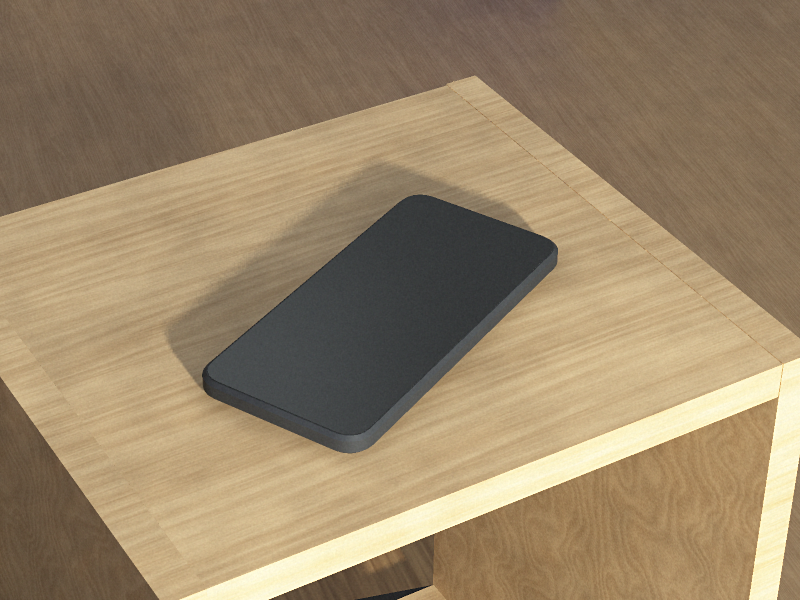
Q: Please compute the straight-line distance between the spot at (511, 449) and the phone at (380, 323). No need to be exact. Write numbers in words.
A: seventy-eight millimetres
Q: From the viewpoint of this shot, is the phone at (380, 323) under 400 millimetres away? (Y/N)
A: N
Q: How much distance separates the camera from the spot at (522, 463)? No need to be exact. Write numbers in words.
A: seven hundred thirty-three millimetres
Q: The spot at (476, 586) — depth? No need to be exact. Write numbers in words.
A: one thousand seventy-five millimetres
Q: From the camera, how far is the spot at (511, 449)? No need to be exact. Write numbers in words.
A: seven hundred thirty-nine millimetres
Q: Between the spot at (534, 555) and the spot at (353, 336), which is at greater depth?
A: the spot at (534, 555)
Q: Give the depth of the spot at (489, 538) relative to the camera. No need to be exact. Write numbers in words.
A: one thousand forty-five millimetres
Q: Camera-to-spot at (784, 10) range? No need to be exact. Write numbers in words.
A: three thousand one hundred twenty-six millimetres
